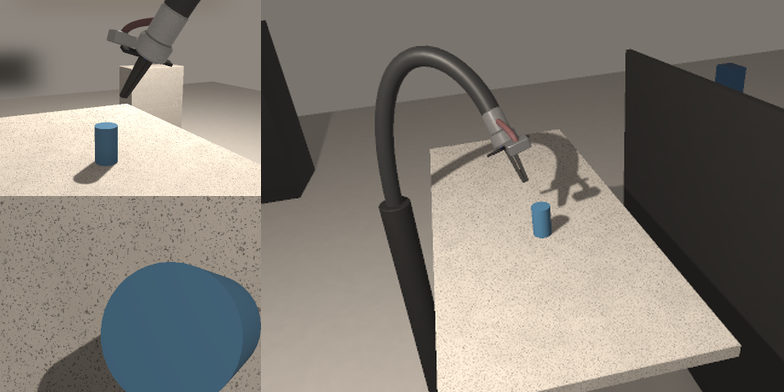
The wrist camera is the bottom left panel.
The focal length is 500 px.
the cylinder at x=177, y=333 depth value (cm) = 16
point x=81, y=308 depth value (cm) = 25
point x=147, y=357 depth value (cm) = 16
point x=27, y=255 depth value (cm) = 26
